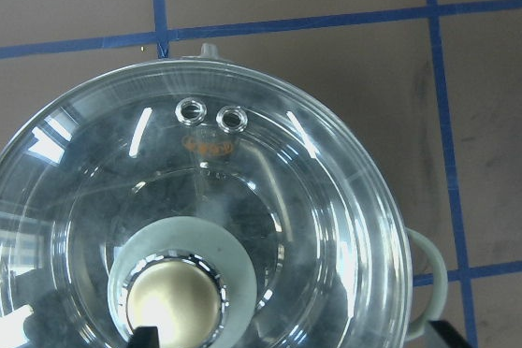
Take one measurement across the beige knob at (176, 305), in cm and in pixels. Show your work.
Physical size ≈ 3.9 cm
Opposite edges: (139, 274), (211, 334)
Size in pixels = √((211 - 139)² + (334 - 274)²) = 94 px
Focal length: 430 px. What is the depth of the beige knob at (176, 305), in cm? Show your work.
Depth = focal length × physical size / size in pixels = 430 × 3.9 / 94 = 17.8 cm
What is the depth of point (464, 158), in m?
0.39
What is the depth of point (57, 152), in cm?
24.8
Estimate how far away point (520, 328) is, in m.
0.39
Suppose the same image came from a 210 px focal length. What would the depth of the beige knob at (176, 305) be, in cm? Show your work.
Depth = focal length × physical size / size in pixels = 210 × 3.9 / 94 = 8.7 cm
